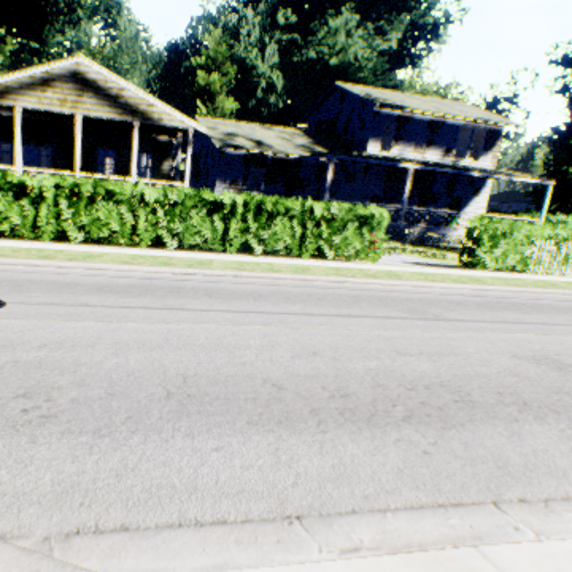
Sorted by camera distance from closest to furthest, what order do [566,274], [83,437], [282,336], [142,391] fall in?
[83,437]
[142,391]
[282,336]
[566,274]

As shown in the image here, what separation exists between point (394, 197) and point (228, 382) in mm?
34455

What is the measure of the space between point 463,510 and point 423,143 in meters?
36.6

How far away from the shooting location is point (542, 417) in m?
5.21

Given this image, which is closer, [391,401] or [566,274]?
[391,401]

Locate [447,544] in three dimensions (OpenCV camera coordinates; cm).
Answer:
(87, 143, 286)

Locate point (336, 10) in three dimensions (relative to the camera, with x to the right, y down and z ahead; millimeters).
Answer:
(4560, -28224, 57226)

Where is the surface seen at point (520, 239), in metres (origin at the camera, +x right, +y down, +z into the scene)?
(7.84, -1.49, 19.34)

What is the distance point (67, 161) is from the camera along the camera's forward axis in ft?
82.9

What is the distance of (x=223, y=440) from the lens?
12.0 feet

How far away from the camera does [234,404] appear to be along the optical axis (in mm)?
4354

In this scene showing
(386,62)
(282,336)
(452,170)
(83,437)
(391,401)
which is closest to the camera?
(83,437)

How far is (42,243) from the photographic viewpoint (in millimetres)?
12587

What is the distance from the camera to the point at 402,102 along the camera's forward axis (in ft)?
122

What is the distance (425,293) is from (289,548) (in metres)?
10.6

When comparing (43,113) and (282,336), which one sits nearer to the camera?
(282,336)

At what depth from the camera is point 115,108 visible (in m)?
22.3

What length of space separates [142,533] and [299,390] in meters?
2.63

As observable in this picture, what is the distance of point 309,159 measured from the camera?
31788 millimetres

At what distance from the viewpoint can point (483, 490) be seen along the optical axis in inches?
140

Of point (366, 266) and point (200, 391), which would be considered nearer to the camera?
point (200, 391)

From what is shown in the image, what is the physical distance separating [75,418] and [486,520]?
2.85m

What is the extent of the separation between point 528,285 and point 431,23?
43.1 metres
